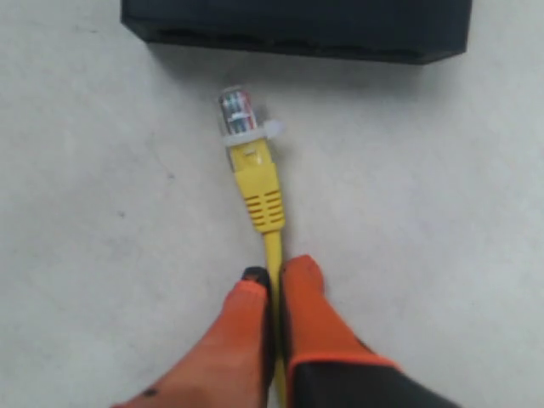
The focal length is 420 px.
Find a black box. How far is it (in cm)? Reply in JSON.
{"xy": [410, 31], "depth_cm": 9.7}
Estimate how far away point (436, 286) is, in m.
0.134
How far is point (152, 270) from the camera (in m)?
0.126
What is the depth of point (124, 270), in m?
0.125
